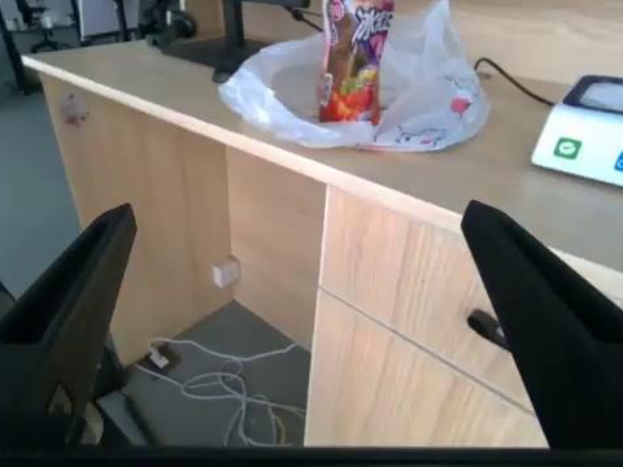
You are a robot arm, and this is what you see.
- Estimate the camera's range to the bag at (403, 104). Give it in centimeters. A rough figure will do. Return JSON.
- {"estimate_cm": 41}
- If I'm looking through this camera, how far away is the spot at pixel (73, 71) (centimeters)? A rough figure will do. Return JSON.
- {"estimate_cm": 65}
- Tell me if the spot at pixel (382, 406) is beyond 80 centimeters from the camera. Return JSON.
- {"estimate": false}
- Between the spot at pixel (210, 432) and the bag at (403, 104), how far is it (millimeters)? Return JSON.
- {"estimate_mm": 1054}
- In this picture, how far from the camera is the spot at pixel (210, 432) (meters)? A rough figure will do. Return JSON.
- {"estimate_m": 1.14}
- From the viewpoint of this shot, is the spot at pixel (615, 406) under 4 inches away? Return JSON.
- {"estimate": true}
